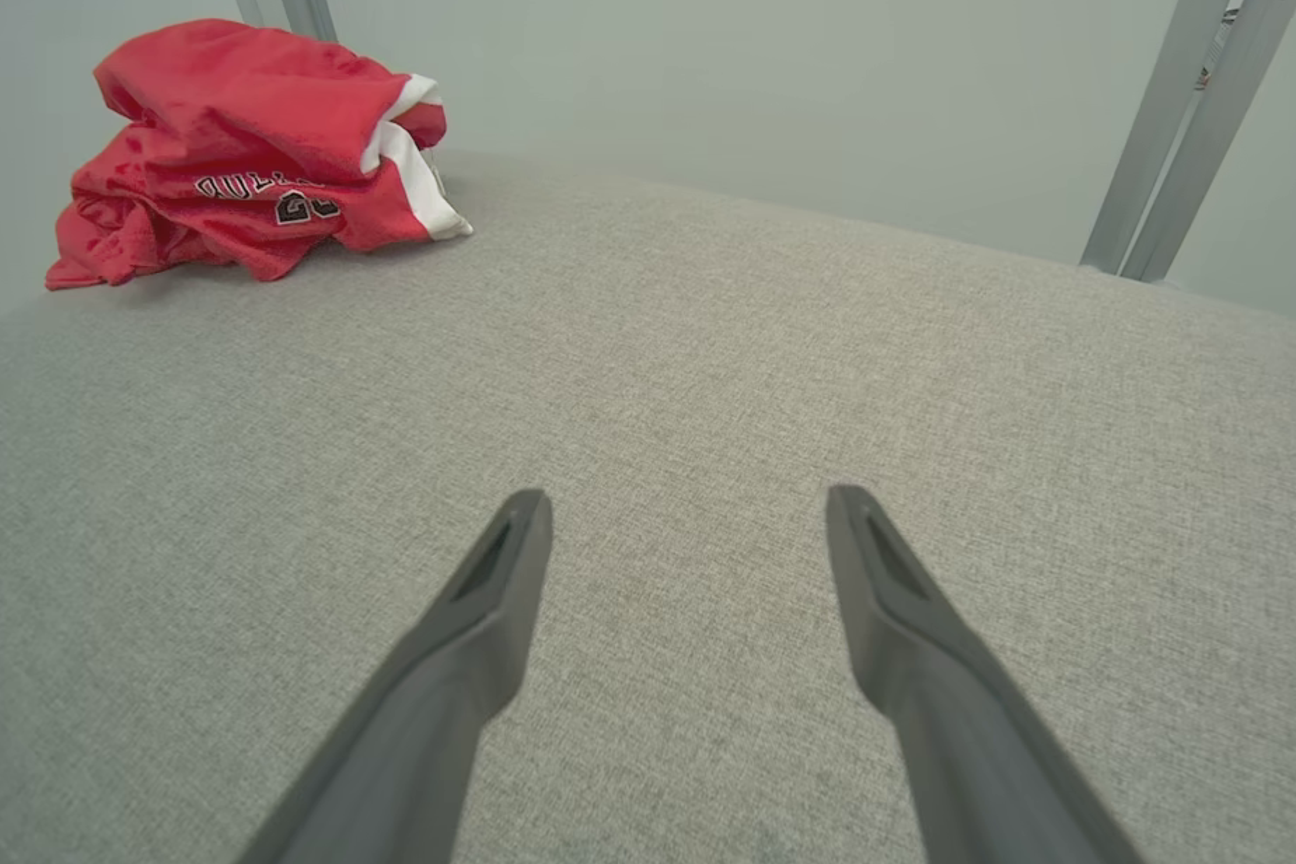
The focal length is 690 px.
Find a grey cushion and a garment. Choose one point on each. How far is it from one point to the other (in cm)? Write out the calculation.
Grey cushion: pixel (123, 537), depth ≈ 25.8 cm
Garment: pixel (261, 158), depth ≈ 34.7 cm
Offset in the image plane ≈ 18.3 cm
Depth offset = 34.7 - 25.8 = 8.9 cm
Straight-line distance = sqrt(offset in the image plane^2 + depth offset^2) = sqrt(18.3^2 + 8.9^2) = 20.3 cm
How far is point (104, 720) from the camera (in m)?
0.213
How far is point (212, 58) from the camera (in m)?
0.367
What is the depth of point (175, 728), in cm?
20.8
